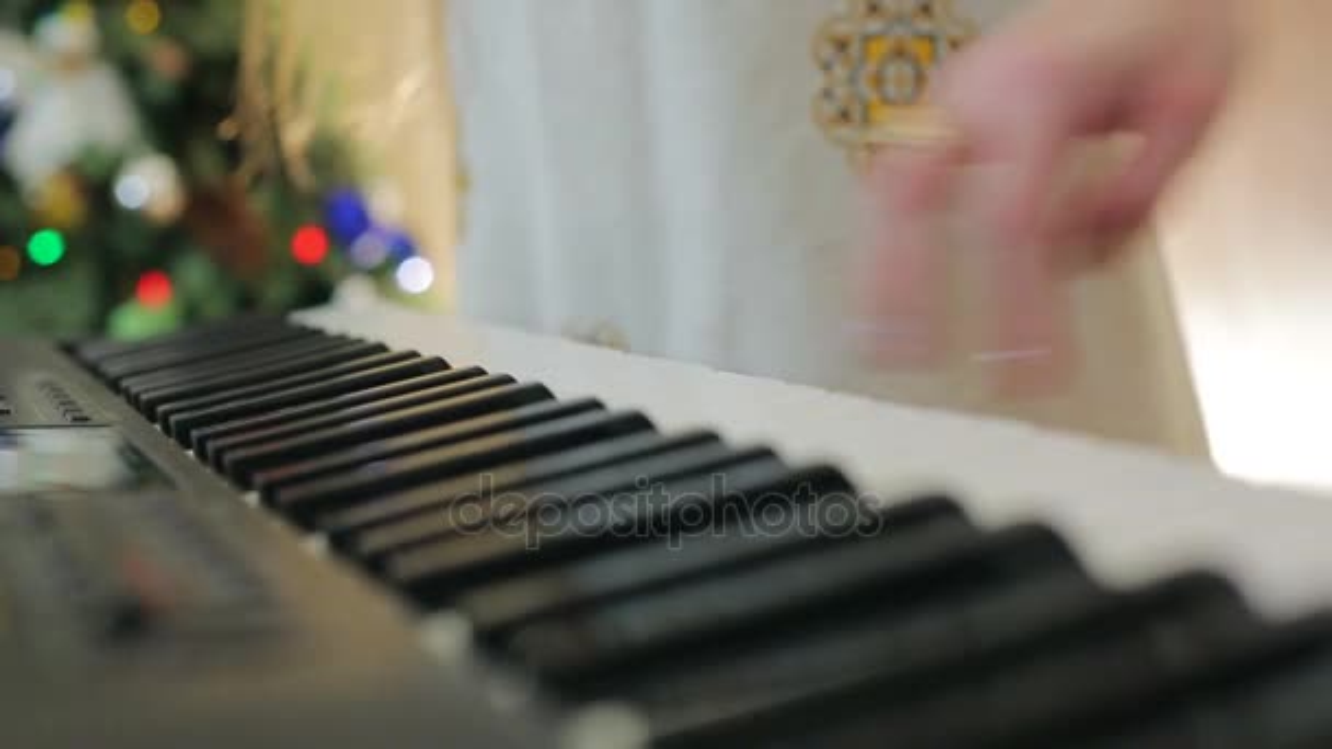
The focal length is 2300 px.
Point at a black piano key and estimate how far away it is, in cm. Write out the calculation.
Position in the image: (776, 596)
Endpoints: (513, 653), (1052, 535)
Size in pixels = √((1052 - 513)² + (653 - 535)²) = 552 px
Real size ≈ 7.5 cm
Depth = focal length · real size / size in pixels = 2300 · 7.5 / 552 = 31.2 cm
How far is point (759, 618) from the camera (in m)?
0.306
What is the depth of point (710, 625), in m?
0.304
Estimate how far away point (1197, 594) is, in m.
0.297
